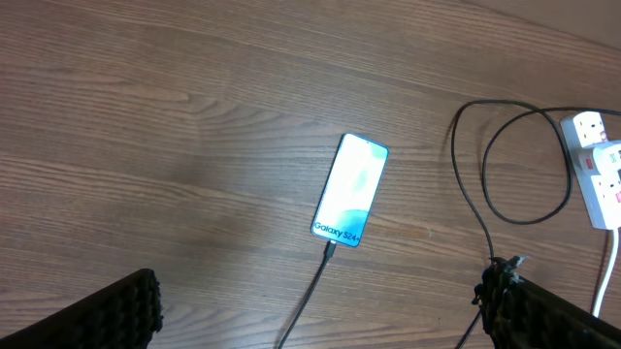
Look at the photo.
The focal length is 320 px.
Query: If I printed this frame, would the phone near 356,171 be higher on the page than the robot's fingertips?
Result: Yes.
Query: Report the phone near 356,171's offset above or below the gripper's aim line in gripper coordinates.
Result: You'd move 12.8 cm down.
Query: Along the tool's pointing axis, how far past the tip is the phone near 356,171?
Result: 35.2 cm along the approach axis.
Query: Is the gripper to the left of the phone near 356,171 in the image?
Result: Yes
